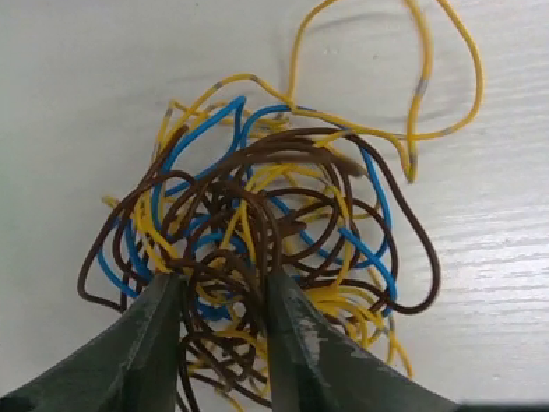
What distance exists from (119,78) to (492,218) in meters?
0.119

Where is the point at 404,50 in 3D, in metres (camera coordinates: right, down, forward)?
(0.036, -0.044, 0.174)

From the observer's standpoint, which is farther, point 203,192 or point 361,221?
point 361,221

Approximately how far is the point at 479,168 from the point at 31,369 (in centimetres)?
16.1

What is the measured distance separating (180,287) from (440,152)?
8.5 cm

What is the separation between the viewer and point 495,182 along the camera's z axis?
6.89 inches

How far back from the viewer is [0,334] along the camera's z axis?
8.06 inches

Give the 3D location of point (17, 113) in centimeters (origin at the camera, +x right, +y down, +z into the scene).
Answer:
(-8.5, -3.1, 19.4)

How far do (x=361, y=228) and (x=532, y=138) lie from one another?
0.174 ft

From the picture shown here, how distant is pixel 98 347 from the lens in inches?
3.75

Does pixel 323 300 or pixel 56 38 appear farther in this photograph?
pixel 56 38

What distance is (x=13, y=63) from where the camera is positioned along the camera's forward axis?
19.2cm

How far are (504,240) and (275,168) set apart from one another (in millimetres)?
69

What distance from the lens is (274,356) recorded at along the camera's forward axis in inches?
4.90

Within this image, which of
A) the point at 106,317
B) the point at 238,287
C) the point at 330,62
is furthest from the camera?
the point at 106,317

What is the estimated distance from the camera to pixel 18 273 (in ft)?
0.659

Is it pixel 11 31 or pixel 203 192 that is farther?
pixel 11 31

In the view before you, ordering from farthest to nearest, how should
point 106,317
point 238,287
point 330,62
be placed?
point 106,317 > point 330,62 > point 238,287

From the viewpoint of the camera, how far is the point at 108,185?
0.631 feet

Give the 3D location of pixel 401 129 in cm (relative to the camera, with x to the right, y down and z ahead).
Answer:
(3.6, -2.2, 17.7)

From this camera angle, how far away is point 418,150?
177 millimetres

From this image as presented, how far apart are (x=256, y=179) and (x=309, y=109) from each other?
0.100 ft

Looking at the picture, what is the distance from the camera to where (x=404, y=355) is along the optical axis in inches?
7.22
